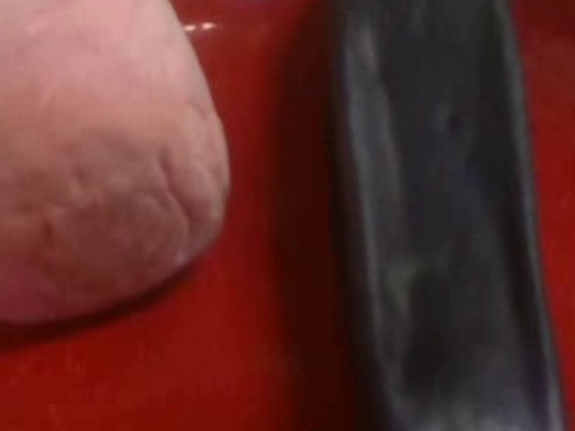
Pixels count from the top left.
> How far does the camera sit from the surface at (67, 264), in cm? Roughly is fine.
Looks like 21 cm.
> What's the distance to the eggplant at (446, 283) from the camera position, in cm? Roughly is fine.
It's roughly 20 cm from the lens.
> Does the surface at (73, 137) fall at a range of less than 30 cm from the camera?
yep
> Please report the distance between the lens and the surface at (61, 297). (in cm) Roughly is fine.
Close to 21 cm.
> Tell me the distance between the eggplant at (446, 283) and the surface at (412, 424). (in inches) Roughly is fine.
I get 1 in.
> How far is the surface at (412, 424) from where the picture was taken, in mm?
I'd say 189 mm.
